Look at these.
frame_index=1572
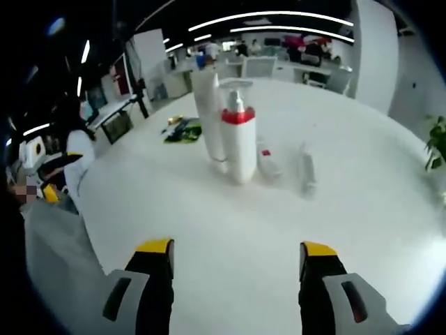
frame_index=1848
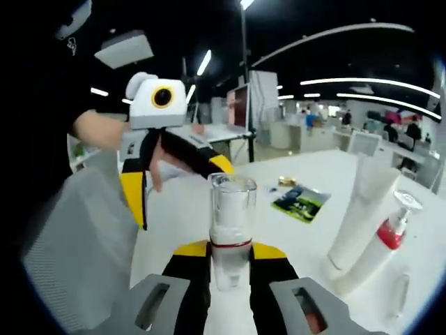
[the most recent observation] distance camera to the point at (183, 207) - 37.9 cm.
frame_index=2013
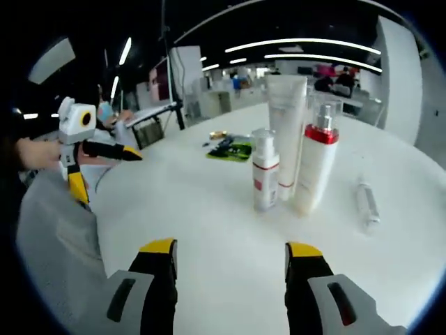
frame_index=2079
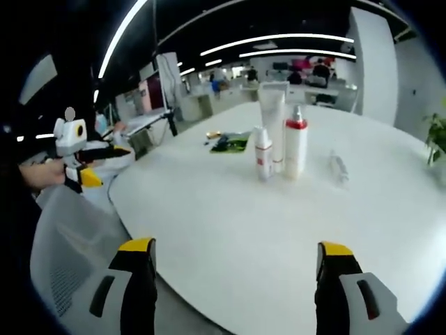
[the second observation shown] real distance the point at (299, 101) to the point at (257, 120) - 184.8 cm.
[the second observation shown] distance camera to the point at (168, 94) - 14.5 cm.
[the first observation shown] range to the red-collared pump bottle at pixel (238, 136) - 18.8 cm.
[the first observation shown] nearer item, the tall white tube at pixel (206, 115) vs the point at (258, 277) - The point at (258, 277).
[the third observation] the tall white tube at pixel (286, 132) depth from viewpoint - 16.9 cm.
